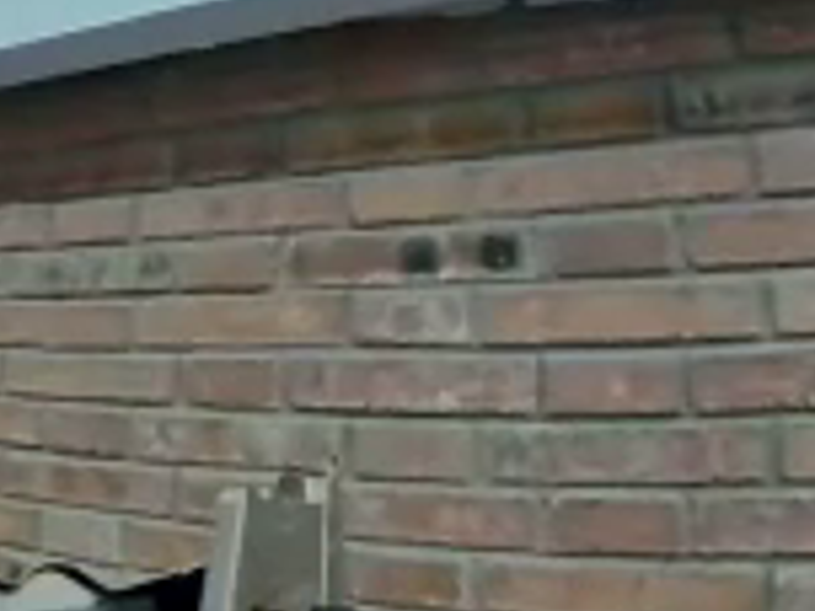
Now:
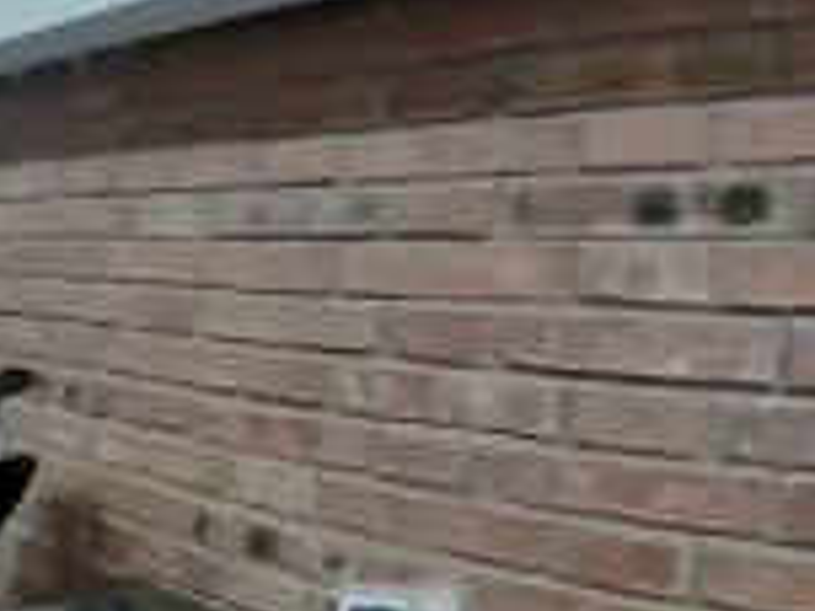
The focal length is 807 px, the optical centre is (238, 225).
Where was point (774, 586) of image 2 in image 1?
[550, 593]
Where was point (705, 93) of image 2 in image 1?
[460, 152]
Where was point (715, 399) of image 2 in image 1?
[481, 428]
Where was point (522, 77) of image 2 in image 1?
[296, 139]
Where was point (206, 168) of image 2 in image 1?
[2, 229]
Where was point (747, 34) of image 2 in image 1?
[498, 98]
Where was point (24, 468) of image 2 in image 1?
out of view
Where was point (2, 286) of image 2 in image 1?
out of view
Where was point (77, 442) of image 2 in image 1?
out of view
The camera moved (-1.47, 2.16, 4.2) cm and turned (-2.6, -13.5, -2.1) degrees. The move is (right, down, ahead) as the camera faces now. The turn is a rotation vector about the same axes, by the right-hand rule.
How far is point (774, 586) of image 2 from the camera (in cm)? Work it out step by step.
In image 1: (550, 593)
Lens distortion: too large to triangulate
Depth ≈ 51.8 cm
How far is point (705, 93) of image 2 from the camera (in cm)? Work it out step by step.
In image 1: (460, 152)
Lens distortion: too large to triangulate
Depth ≈ 60.3 cm
